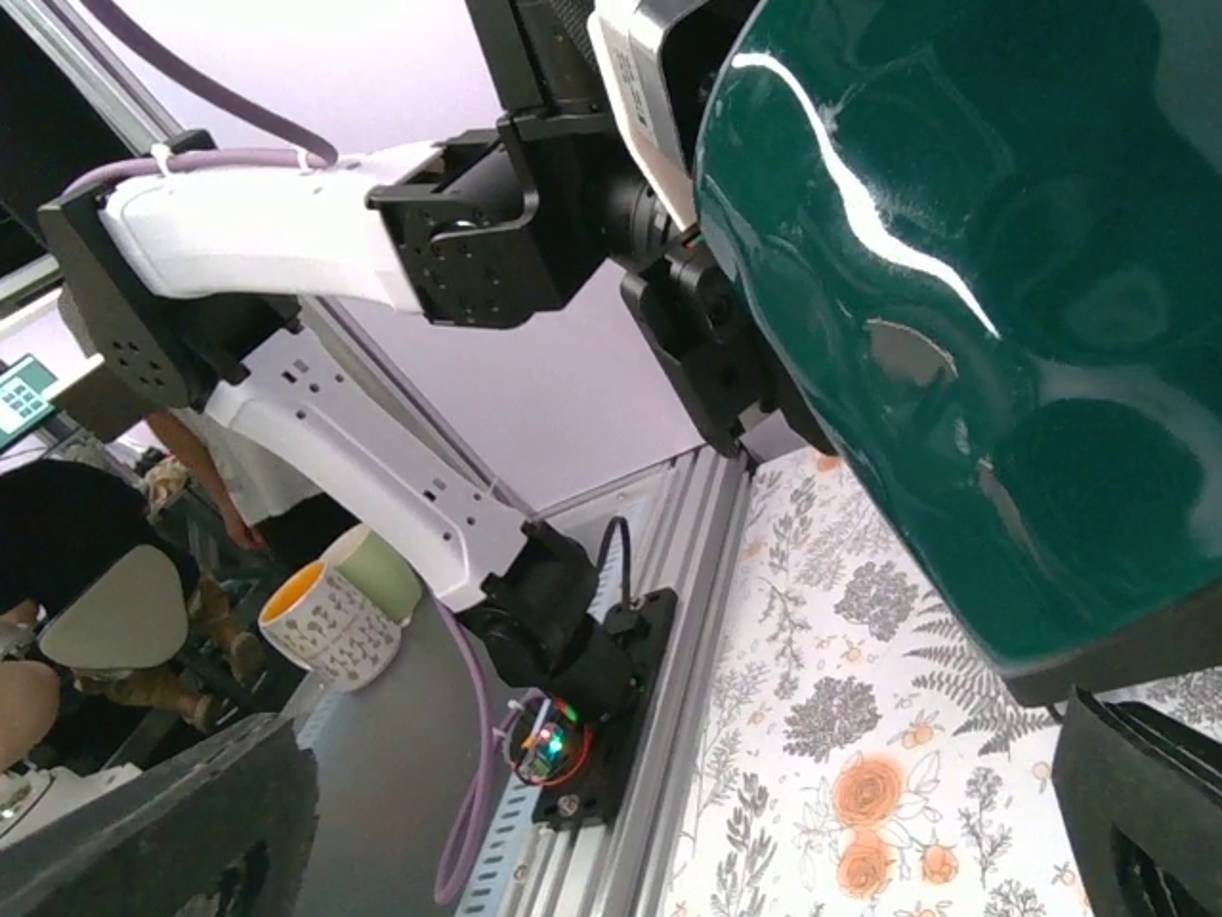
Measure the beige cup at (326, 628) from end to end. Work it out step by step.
Actual span ~ 13.9 cm
Edge pixels: (283, 585), (375, 677)
Span in the image = sqrt((375 - 283)**2 + (677 - 585)**2) = 130 px
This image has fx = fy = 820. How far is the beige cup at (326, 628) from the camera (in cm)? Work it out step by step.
Distance from the camera = focal length * actual span / span in the image = 820 * 13.9 / 130 = 87.7 cm
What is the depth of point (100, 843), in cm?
6.5
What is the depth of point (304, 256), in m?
0.349
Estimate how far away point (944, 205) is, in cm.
9.5
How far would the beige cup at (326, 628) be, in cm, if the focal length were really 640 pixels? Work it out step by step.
Distance from the camera = focal length * actual span / span in the image = 640 * 13.9 / 130 = 68.4 cm
